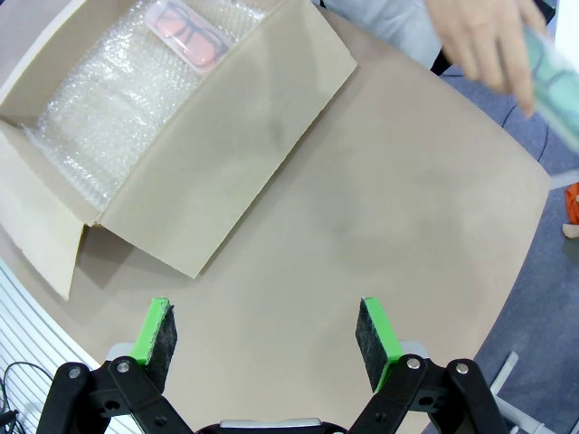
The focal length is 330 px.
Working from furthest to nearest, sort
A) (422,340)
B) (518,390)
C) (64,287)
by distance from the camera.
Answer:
(518,390) → (422,340) → (64,287)

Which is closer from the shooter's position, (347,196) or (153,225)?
(153,225)

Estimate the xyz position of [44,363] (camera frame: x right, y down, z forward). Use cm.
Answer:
(-36.9, 21.0, 36.0)

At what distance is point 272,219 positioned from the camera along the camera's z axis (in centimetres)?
38.1

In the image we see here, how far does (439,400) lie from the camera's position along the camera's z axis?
0.286ft

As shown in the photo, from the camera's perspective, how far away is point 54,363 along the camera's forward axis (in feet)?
1.187

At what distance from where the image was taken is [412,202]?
388 mm

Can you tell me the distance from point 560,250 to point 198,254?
1.724 metres

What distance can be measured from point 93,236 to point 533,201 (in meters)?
0.622

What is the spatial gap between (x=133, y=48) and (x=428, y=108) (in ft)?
1.409

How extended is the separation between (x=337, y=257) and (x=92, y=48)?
46.3 centimetres

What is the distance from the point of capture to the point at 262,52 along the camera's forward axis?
0.317m

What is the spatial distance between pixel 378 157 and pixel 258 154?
150 millimetres

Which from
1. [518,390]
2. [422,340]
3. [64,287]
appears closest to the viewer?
[64,287]

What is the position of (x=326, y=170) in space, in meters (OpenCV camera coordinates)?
(0.043, -0.064, 0.388)

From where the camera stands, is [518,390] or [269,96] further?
[518,390]

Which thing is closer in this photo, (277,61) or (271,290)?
(277,61)

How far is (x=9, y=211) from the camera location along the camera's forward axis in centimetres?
30.4

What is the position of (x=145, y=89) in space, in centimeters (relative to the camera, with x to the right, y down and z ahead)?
(-19.5, -18.1, 38.6)

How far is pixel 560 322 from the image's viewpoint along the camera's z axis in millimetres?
1202

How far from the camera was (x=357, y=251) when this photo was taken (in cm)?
38.0

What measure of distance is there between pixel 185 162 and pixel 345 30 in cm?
30.1

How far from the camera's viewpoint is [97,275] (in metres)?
0.369
